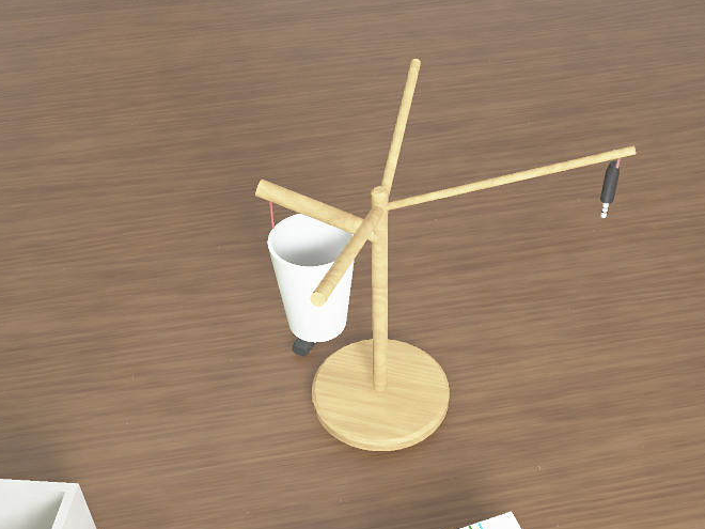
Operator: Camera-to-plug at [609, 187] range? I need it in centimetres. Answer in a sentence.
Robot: Seen from the camera, the plug at [609, 187] lies at a depth of 54.8 cm.
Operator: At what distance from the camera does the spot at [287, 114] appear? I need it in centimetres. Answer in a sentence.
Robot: In this image, the depth of the spot at [287, 114] is roughly 109.3 cm.
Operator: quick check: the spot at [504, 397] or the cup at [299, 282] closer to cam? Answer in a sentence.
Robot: Checking the spot at [504, 397] against the cup at [299, 282], the one with less depth is the cup at [299, 282].
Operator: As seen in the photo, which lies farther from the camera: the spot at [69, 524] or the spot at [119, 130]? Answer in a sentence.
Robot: Of the spot at [69, 524] and the spot at [119, 130], the camera is farther from the spot at [119, 130].
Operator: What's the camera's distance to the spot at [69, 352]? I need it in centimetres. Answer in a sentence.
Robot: The estimated depth of the spot at [69, 352] from the camera is 79.5 cm.
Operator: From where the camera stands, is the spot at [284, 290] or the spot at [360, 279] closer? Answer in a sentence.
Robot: Of the spot at [284, 290] and the spot at [360, 279], nearest the camera position is the spot at [284, 290].
